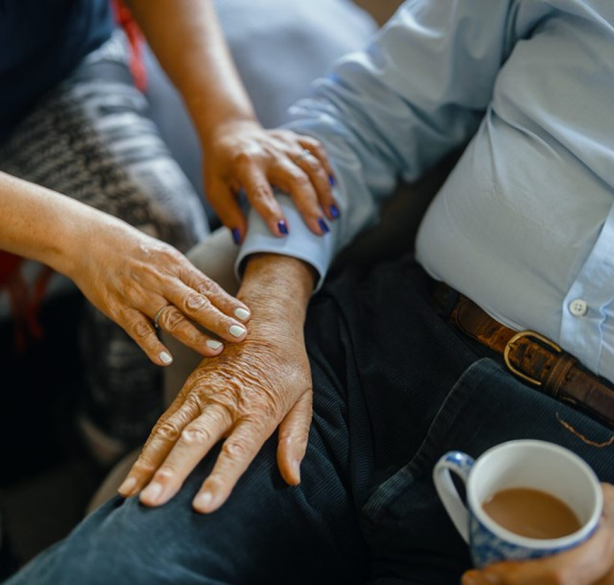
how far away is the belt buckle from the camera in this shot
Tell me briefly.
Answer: Maybe 93.4 cm.
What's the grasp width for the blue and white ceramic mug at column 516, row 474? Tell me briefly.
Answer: Looks like 8.3 cm.
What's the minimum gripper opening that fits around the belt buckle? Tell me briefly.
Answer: Just about 4.1 cm.
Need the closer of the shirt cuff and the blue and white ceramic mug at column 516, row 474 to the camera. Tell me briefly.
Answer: It's the blue and white ceramic mug.
